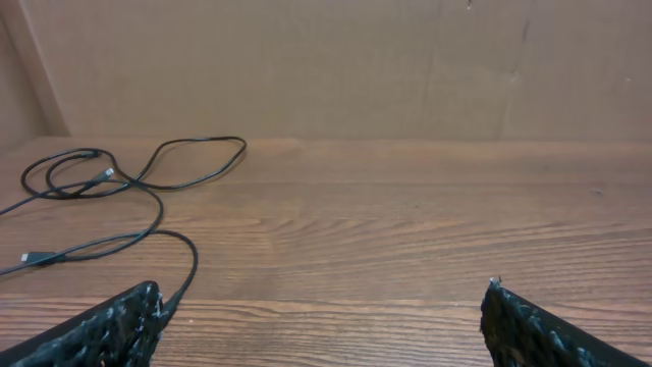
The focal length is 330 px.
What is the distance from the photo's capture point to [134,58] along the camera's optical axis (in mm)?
561

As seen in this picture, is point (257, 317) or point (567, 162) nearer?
point (257, 317)

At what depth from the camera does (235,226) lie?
1.279 ft

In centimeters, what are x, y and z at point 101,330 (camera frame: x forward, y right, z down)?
(7.0, -4.8, 3.1)

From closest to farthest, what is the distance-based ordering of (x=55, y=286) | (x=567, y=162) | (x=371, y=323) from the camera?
(x=371, y=323), (x=55, y=286), (x=567, y=162)

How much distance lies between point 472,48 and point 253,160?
0.41 metres

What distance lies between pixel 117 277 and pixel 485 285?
1.164ft

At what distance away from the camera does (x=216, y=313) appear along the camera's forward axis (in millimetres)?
287

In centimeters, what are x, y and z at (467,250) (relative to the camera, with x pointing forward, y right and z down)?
(35.5, 15.1, 7.1)

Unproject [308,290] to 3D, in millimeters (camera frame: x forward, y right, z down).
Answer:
(309, -18, 99)

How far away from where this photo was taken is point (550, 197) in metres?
0.45

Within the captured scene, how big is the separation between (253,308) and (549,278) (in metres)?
0.28

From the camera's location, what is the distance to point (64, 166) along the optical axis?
20.55 inches

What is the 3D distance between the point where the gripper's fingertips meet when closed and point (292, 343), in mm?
193

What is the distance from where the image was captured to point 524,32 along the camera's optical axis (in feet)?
1.74

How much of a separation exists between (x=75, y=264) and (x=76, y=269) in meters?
0.01

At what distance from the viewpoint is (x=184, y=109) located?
1.976 ft

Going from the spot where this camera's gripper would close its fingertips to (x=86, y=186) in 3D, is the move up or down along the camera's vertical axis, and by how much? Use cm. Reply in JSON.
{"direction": "up", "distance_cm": 3.1}

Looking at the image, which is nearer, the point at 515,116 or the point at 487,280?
the point at 487,280

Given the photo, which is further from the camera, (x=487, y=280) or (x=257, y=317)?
(x=487, y=280)

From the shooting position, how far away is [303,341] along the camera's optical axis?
0.866 feet

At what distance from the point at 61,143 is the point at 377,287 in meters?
0.63

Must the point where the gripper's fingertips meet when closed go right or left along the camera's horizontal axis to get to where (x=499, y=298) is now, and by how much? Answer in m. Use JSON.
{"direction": "right", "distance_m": 0.047}

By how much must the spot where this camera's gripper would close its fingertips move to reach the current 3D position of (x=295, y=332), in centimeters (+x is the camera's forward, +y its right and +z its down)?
(17.5, -2.4, 8.8)

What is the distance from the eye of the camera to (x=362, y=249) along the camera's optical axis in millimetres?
357

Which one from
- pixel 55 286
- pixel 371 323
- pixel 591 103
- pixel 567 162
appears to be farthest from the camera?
pixel 591 103

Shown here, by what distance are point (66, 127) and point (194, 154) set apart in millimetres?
285
